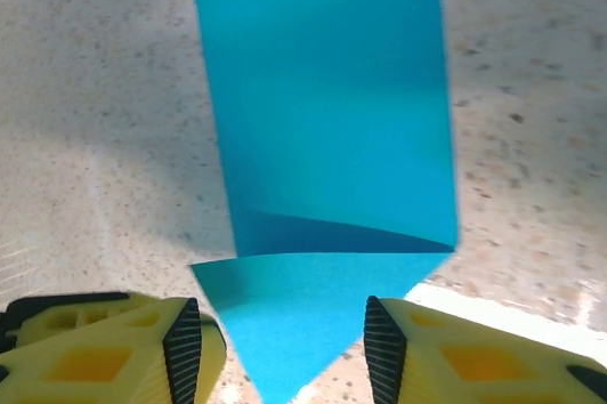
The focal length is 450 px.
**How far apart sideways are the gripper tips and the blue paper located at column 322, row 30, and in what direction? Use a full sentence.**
The lateral move that lines the hand up with the blue paper located at column 322, row 30 is 1.3 cm right.

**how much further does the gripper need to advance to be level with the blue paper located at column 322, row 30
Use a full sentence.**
The gripper's remaining advance to be level with the blue paper located at column 322, row 30 is 7.8 cm.

